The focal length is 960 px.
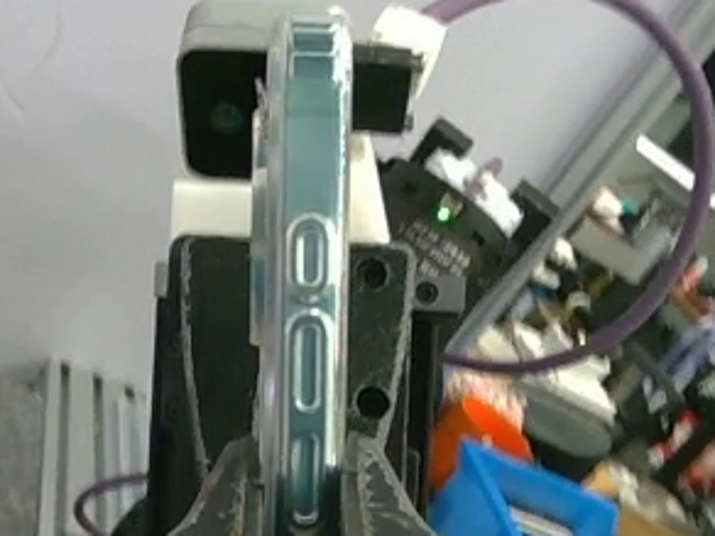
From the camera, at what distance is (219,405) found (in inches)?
8.27

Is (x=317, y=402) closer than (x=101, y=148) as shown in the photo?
Yes

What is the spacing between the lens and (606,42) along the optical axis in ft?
2.530

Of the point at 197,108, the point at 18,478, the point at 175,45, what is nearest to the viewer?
the point at 197,108

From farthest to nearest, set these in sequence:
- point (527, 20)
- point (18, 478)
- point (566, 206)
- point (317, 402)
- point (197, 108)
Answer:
point (566, 206)
point (527, 20)
point (18, 478)
point (197, 108)
point (317, 402)

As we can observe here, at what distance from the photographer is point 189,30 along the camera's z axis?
236mm

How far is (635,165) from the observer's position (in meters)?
0.997

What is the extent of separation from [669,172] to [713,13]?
0.810ft

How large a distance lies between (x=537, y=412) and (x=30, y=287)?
3.046 feet

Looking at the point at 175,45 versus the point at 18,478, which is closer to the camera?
the point at 18,478

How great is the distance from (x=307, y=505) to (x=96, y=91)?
0.620 meters

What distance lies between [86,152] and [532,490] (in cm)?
49.8

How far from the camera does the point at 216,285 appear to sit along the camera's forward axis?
226mm

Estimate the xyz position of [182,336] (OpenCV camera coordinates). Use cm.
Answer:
(-4.1, 1.6, 22.2)

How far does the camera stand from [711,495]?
4027 mm

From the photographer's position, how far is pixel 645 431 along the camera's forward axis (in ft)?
11.805

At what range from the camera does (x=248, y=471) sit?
0.414 feet

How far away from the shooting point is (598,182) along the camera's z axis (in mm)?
799

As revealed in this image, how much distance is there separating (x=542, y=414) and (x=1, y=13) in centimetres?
106.9

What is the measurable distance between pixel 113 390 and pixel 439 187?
1.802 feet

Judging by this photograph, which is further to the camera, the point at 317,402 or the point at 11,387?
the point at 11,387

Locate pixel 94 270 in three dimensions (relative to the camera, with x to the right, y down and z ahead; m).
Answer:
(-0.209, 0.002, 0.755)

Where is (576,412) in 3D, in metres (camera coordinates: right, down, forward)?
(0.348, 0.232, 1.532)
